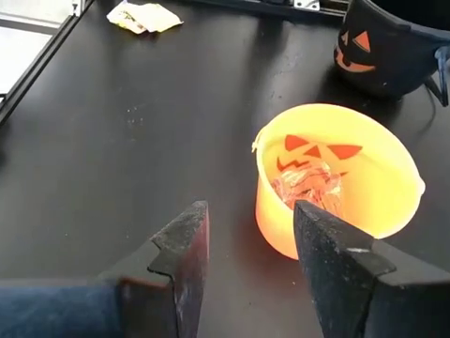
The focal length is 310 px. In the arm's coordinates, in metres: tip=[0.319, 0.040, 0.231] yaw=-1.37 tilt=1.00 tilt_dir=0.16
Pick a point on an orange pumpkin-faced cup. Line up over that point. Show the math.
Orange pumpkin-faced cup: pixel (318, 132)
Going straight down, the gripper lands at: (216, 327)
Error right in the image ≈ 0.105 m
Error up in the image ≈ 0.179 m
Image right, in the arm's axes = (cos(yaw), sin(yaw)) = (cos(-1.37), sin(-1.37)) = (0.199, -0.980)
Image up, in the arm's axes = (-sin(yaw), cos(yaw)) = (0.980, 0.199)
Move = error right * image right + error up * image up = 0.105 * (0.199, -0.980) + 0.179 * (0.980, 0.199) = (0.196, -0.067) m
Target = tip + move = (0.319, 0.040) + (0.196, -0.067) = (0.515, -0.027) m
Length of the move = sqrt(0.196^2 + (-0.067)^2) = 0.207 m
Lined up before the move (within 0.02 m)? 0.207 >= 0.02, so no
